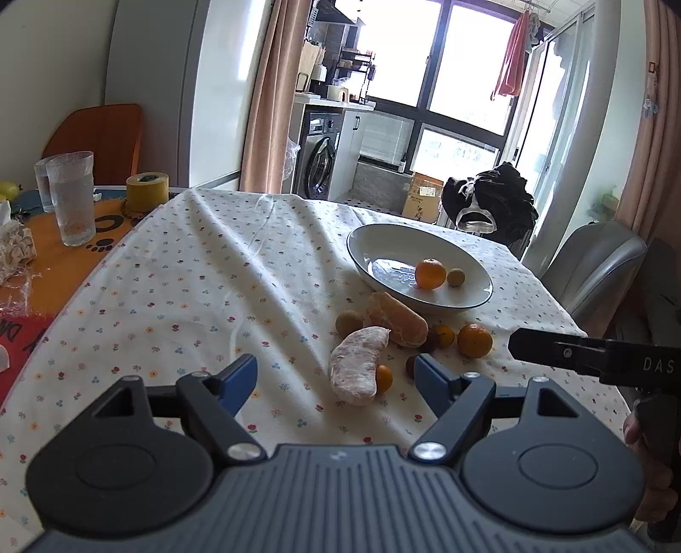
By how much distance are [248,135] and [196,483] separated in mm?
1318

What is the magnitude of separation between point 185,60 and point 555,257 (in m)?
1.639

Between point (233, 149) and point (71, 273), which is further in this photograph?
point (233, 149)

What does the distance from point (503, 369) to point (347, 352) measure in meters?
0.188

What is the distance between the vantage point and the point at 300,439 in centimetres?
21.1

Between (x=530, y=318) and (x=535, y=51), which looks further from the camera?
(x=535, y=51)

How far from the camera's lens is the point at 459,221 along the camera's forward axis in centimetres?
129.5

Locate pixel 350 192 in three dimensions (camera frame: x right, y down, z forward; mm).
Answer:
(128, -874, 2973)

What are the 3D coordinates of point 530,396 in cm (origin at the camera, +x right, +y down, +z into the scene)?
(5.7, 3.3, 7.6)

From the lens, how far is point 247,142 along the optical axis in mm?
1164

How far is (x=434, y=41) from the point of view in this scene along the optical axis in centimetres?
211.1

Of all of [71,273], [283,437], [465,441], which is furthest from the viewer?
[71,273]

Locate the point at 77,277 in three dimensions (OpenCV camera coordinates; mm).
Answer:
(-317, -7, 291)

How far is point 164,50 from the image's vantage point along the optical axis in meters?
0.718

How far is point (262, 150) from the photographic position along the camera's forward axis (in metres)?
1.224

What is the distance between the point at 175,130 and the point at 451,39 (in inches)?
100.26

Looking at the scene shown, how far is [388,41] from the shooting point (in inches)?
90.04

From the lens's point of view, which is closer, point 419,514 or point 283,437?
point 419,514

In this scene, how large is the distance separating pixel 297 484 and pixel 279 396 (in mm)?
202

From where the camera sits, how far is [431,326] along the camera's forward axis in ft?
1.154

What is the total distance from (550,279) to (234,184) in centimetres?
143.7

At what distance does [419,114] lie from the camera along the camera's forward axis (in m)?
2.522

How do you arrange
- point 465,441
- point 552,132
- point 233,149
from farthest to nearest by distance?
point 552,132, point 233,149, point 465,441
